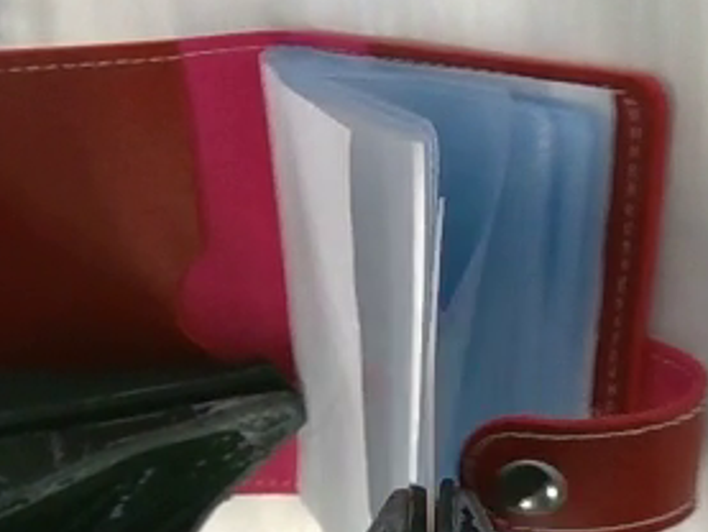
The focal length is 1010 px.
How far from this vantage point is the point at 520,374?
0.159 meters

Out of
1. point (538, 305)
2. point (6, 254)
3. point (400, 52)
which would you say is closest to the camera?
point (538, 305)

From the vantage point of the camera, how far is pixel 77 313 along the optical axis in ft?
0.671

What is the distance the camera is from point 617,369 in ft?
0.505

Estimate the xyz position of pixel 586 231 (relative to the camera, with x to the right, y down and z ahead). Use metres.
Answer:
(0.036, -0.005, 0.151)

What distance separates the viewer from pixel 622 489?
0.447 ft

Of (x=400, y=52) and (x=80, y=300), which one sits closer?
(x=400, y=52)

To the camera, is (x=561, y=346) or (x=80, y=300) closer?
(x=561, y=346)

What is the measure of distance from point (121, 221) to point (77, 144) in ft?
0.053

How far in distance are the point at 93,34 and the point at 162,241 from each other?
0.070 meters

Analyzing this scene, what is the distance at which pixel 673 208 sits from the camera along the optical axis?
147mm

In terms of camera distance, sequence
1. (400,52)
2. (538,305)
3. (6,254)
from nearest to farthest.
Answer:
(538,305) < (400,52) < (6,254)

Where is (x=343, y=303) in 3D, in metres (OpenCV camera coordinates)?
(-0.001, 0.007, 0.171)

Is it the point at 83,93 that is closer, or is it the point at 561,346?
the point at 561,346

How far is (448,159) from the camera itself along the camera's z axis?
154mm

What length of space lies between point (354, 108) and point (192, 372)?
70mm

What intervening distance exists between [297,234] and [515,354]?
0.164 ft

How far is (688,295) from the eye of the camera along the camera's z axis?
14.9 centimetres

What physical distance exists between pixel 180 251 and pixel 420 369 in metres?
0.072

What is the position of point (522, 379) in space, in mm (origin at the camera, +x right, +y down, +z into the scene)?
(27, 18, 159)

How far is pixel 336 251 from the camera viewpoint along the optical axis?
169 mm

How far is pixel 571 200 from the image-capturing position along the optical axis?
151 mm

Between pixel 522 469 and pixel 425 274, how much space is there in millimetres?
31
